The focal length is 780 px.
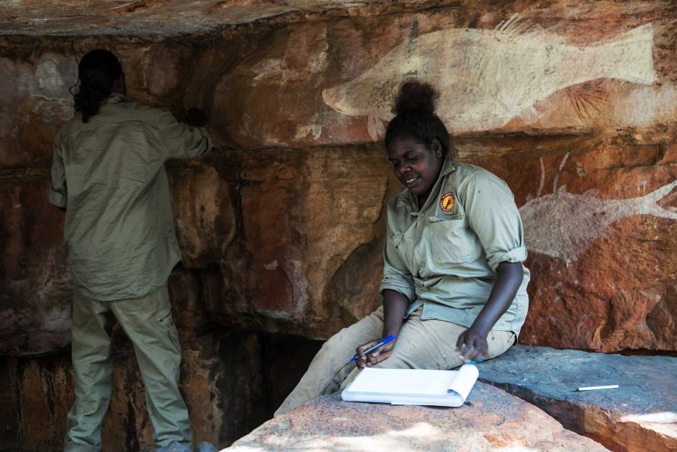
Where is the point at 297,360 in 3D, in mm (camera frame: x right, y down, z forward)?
(-244, 788, 4594)

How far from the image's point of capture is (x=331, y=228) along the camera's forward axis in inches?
146

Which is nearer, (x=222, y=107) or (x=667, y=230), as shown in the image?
(x=667, y=230)

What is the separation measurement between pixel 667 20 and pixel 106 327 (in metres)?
2.62

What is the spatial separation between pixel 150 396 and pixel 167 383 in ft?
0.29

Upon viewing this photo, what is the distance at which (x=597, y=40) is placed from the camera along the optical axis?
112 inches

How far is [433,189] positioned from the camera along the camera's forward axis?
265cm

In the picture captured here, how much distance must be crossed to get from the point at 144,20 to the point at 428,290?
1799 mm

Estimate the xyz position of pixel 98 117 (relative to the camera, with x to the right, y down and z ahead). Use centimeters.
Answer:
(-103, -47, 335)

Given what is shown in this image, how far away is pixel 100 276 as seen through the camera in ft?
11.0

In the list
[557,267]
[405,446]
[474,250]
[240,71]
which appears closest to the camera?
[405,446]

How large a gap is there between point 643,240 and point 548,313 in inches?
18.1

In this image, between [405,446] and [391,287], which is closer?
[405,446]

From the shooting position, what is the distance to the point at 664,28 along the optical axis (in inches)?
108

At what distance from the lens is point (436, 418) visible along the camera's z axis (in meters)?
2.11

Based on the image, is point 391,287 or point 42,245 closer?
point 391,287

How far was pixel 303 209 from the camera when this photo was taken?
3738 mm

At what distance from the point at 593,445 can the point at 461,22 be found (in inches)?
67.6

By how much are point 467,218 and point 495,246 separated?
15cm

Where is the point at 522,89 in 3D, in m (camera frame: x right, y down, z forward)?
(0.70, -0.52, 2.98)

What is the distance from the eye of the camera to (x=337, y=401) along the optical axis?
2.28 metres

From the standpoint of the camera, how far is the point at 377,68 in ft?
10.7

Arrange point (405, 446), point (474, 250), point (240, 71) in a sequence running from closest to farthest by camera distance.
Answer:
point (405, 446) < point (474, 250) < point (240, 71)
